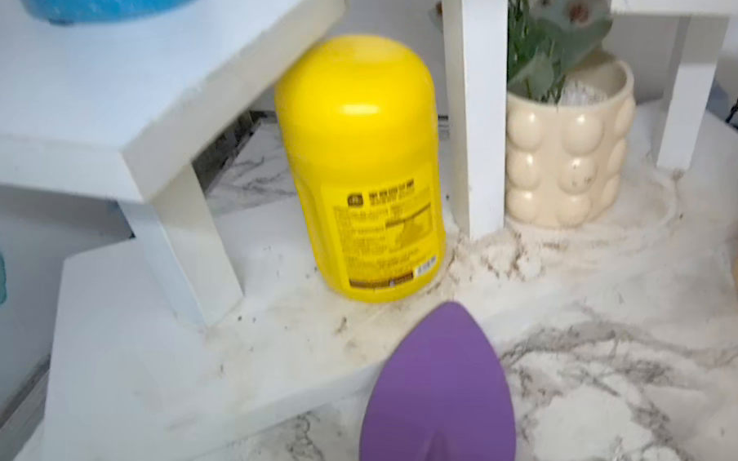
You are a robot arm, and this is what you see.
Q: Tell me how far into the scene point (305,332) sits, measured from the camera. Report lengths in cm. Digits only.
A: 29.8
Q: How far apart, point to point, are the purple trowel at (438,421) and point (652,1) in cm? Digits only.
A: 21.0
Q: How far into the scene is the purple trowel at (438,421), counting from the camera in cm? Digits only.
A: 25.2
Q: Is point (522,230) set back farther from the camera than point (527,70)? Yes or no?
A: Yes.
